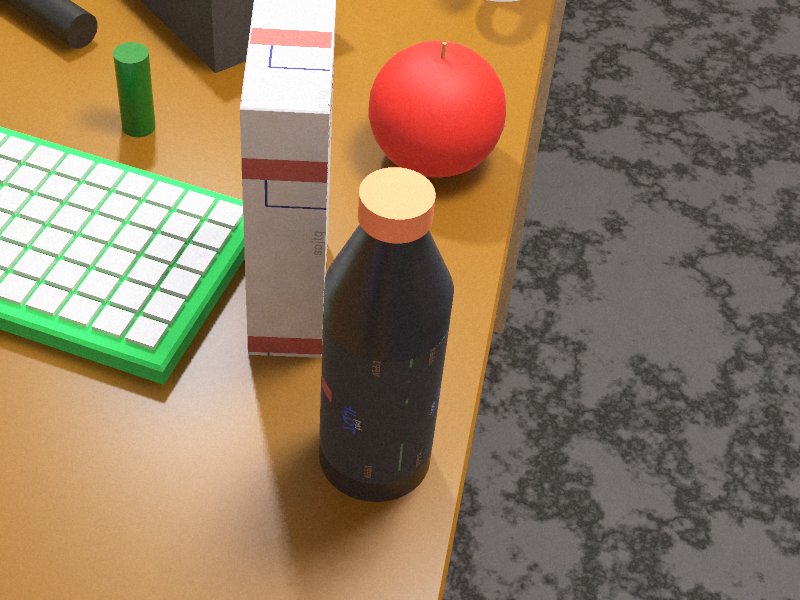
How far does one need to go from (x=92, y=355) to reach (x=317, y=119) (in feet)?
0.623

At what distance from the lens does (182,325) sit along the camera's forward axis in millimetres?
663

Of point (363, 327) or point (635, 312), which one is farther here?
point (635, 312)

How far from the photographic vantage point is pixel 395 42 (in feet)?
2.829

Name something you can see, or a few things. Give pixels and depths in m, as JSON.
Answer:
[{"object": "box", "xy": [287, 173], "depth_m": 0.577}]

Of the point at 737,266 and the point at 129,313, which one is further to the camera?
the point at 737,266

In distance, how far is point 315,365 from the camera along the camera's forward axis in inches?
26.34

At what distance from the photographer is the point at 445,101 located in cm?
71.9

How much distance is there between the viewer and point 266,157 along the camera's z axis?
0.570 metres

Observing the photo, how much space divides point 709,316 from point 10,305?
1337 mm

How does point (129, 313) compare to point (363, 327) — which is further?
point (129, 313)

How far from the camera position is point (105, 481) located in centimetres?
61.2

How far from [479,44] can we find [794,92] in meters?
1.488

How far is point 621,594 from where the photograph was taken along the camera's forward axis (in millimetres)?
1523

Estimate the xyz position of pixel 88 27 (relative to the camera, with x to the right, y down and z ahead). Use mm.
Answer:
(-200, -175, 829)

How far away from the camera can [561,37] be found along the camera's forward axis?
227.1cm

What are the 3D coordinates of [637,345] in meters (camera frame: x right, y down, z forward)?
(0.330, 0.063, 1.791)

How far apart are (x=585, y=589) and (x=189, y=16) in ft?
3.100
